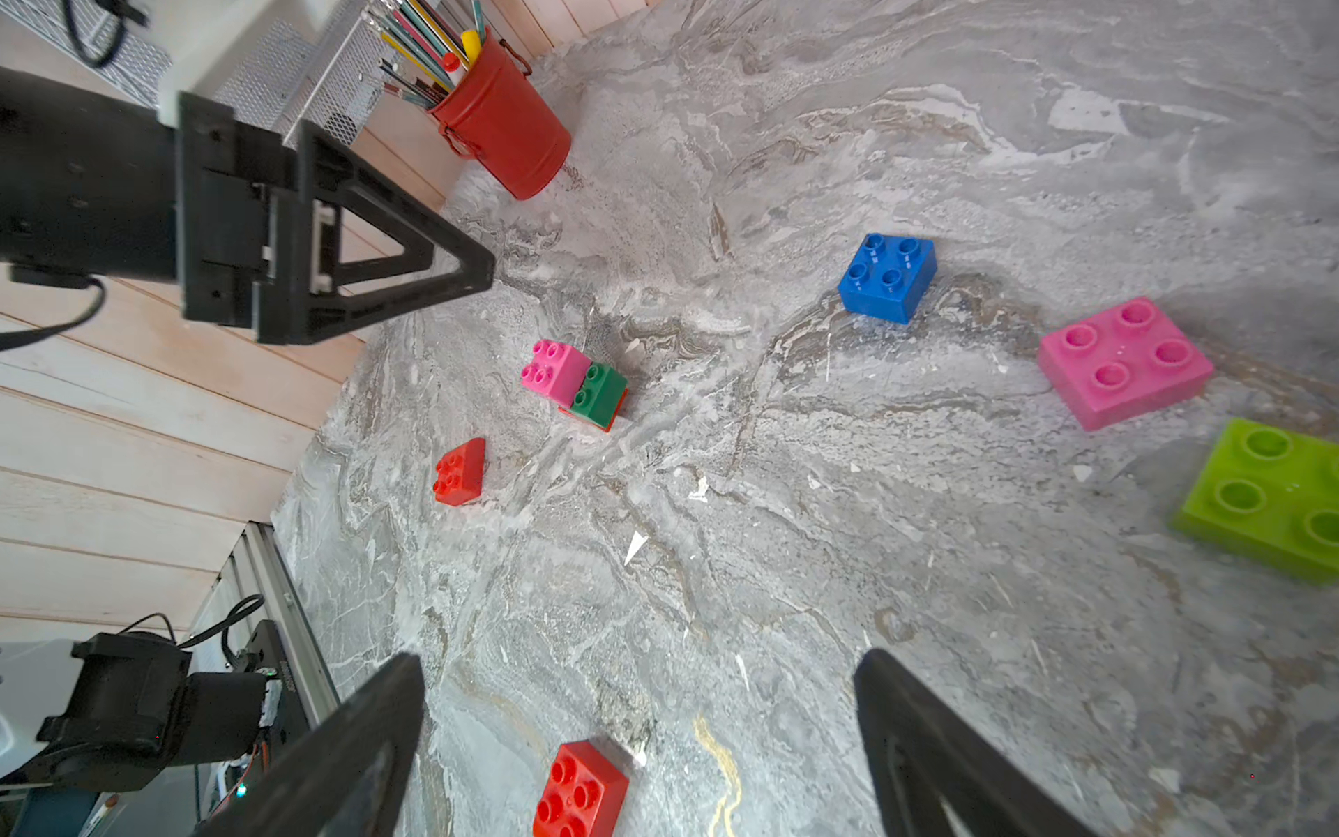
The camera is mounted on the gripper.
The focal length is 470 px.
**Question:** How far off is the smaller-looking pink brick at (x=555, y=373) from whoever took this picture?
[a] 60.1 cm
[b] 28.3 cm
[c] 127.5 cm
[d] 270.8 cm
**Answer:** b

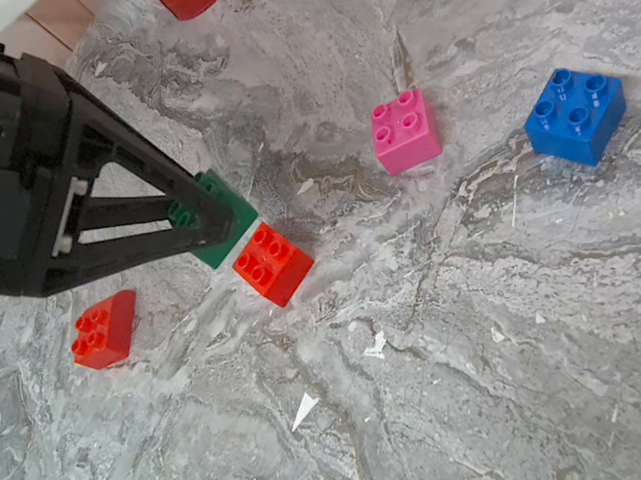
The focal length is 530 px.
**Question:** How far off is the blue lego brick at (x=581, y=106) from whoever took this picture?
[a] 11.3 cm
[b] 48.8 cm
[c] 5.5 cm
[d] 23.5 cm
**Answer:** d

